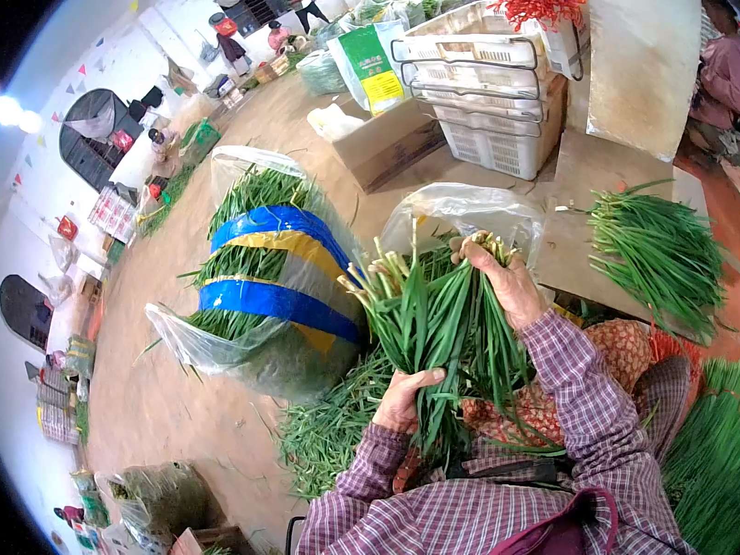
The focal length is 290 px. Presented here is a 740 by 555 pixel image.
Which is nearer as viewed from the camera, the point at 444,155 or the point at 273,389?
the point at 273,389

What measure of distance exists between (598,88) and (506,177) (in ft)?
1.949

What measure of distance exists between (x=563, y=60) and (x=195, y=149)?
3695mm

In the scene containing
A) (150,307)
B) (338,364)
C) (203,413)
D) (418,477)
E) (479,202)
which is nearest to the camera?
(418,477)

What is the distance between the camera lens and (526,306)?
0.863ft

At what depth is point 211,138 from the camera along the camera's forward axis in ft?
9.681

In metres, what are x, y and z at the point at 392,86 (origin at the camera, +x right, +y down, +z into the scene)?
(0.079, -0.829, 1.035)

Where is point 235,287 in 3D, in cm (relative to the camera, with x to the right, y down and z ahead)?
(-27.7, 2.0, 54.0)

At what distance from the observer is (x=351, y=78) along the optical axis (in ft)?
3.379

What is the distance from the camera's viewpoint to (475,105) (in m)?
0.745

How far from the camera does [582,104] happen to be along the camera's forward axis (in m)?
0.695

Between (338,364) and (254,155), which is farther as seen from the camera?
(338,364)

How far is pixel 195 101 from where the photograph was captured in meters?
3.734

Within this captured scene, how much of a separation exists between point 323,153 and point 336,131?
68.8 cm

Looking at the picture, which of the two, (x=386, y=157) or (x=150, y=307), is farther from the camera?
(x=386, y=157)

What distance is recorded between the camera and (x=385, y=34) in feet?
3.052

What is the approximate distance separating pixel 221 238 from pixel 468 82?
0.817 meters

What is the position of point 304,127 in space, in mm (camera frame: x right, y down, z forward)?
(-534, -1152, 1949)

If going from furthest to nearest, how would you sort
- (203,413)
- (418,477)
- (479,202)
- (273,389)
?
(203,413) → (273,389) → (479,202) → (418,477)

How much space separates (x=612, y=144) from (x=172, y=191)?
3.952 m

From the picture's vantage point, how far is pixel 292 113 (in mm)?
2247

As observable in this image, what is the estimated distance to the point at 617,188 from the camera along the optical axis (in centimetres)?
39.5

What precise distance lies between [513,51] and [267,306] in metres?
0.843
